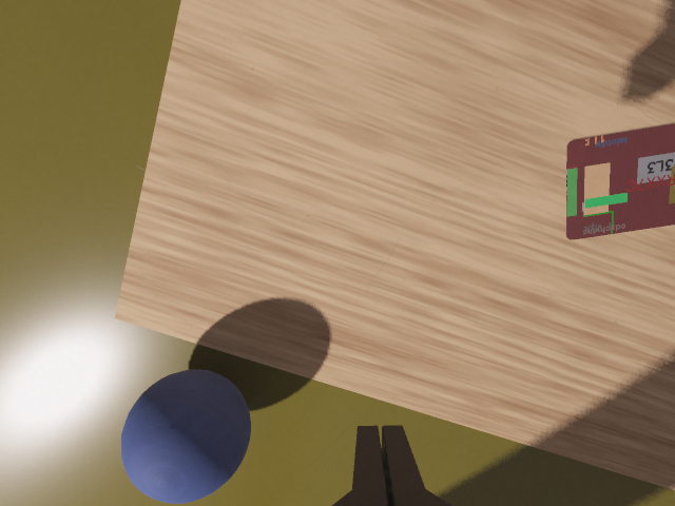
Where along the depth axis is the spot at pixel (75,171), counting from the camera, in cm? A rough figure will do. Just the number.
Answer: 21
Along the viewing direction, how far away is the ball at (186,436), in cm? A rough figure will do. Just the number.
Answer: 19
Please give distance of the spot at pixel (82,392) from the card at (620,182). (Unit: cm) A rough figure will do. Just the number.
Answer: 34
Of the two, the spot at pixel (513,446) and the card at (620,182), which one is farther back?
Answer: spot at pixel (513,446)
